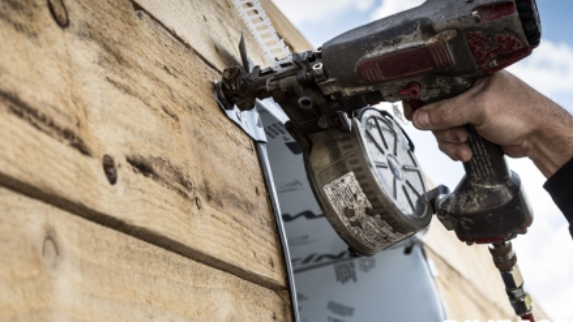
**Measure how far the nail gun @ (372, 137) and the hose fitting @ (512, 277) are from each other. Report lengths in mm.**
209

**Point (165, 256) to point (334, 204), how far? Report lengths in mm.**
233

**Could you check which is nearer to the camera, point (165, 256) or the nail gun @ (372, 137)?**
point (165, 256)

**Need the farther of the hose fitting @ (512, 277) and point (334, 204) from the camera.**
hose fitting @ (512, 277)

**At what distance from the camera does point (406, 270) appear? Report lengths in mm.**
1163

**Estimate how far from the lens point (384, 37) is. Report lengths in mm.**
852

